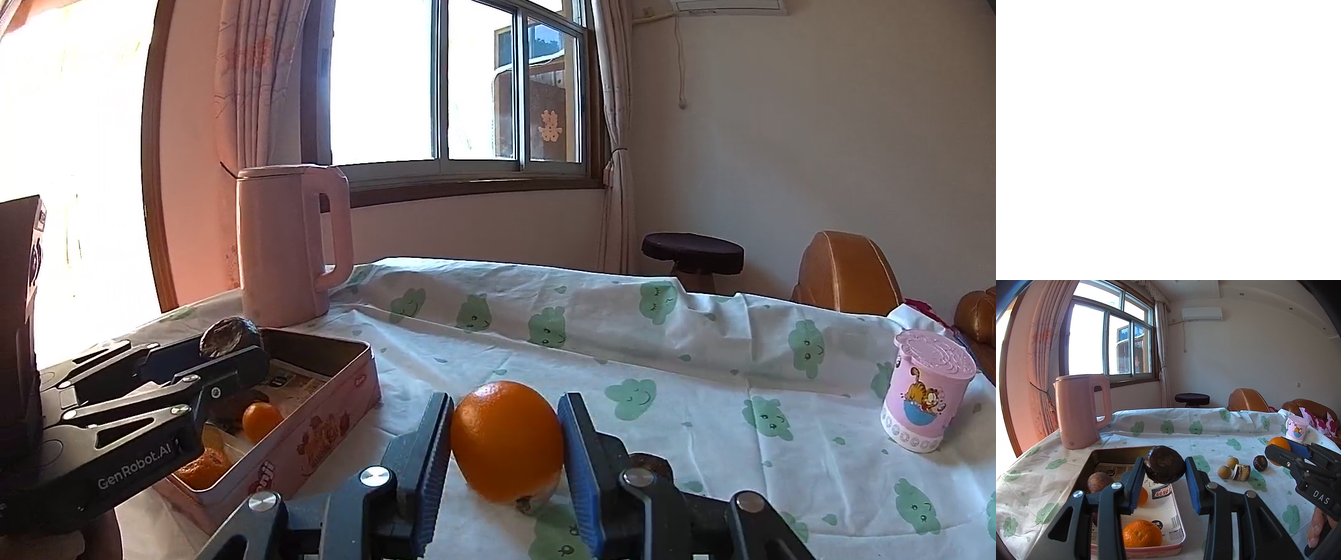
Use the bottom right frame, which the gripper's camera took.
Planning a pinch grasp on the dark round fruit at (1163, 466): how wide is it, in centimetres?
The dark round fruit at (1163, 466) is approximately 3.5 cm in width.
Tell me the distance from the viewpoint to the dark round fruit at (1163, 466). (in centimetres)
Looking through the camera, the dark round fruit at (1163, 466) is about 10.3 cm away.
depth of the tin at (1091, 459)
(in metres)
The tin at (1091, 459) sits 0.231 m from the camera.
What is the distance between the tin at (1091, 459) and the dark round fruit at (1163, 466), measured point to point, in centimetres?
The dark round fruit at (1163, 466) lies at a distance from the tin at (1091, 459) of about 19.8 cm.
